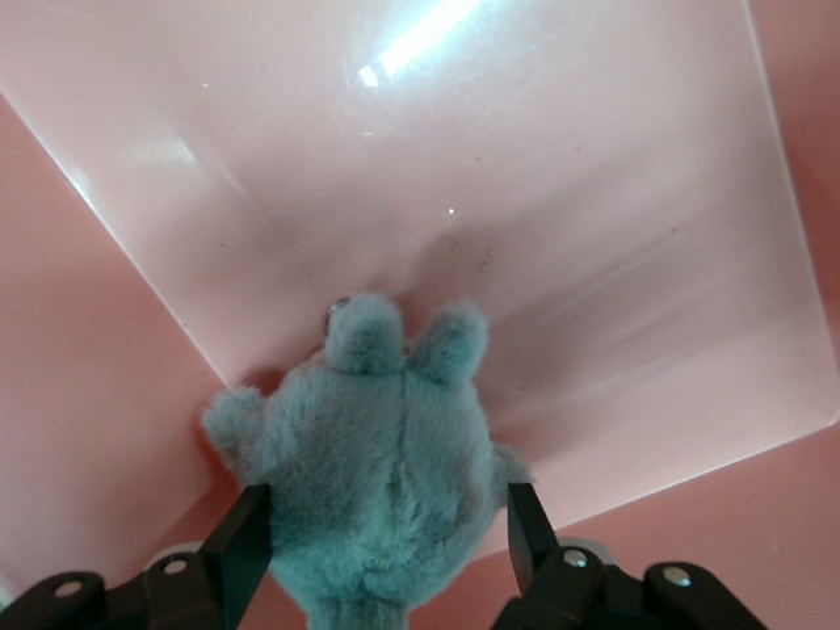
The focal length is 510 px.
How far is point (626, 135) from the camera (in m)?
0.165
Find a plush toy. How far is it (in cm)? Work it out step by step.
Position in the image: (381, 462)
Edges: (326, 336), (444, 585)
Span in the image = √((444 - 326)² + (585 - 336)²) = 276 px
True span ≈ 8.2 cm
Distance from the camera = focal length × true span / span in the image = 510 × 8.2 / 276 = 15.2 cm
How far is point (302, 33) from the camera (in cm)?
15.5
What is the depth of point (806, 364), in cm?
19.6
